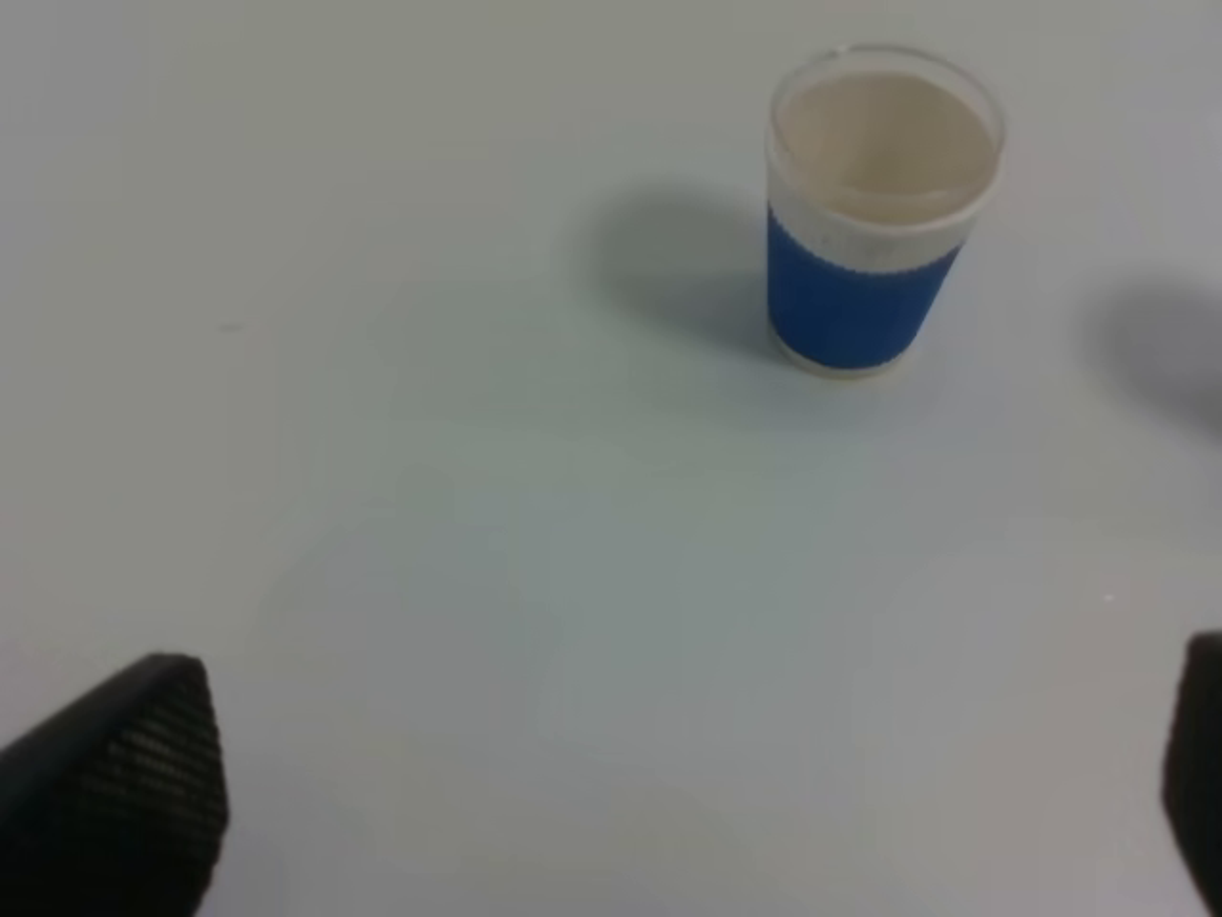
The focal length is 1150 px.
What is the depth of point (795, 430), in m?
0.402
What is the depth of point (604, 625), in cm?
36.4
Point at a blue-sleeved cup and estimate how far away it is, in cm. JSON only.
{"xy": [888, 134], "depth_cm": 35.5}
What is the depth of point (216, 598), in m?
0.370
